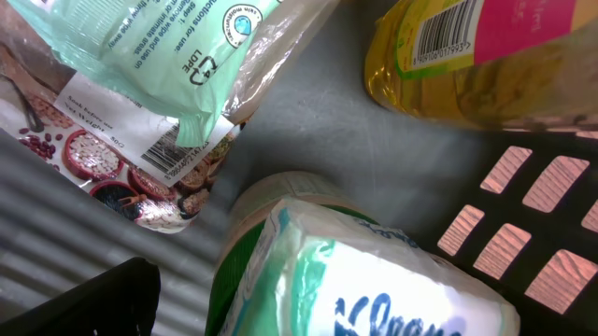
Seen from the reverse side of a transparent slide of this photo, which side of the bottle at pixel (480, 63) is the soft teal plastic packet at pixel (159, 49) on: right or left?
Right

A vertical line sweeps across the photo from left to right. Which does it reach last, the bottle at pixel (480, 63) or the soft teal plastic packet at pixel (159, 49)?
The bottle

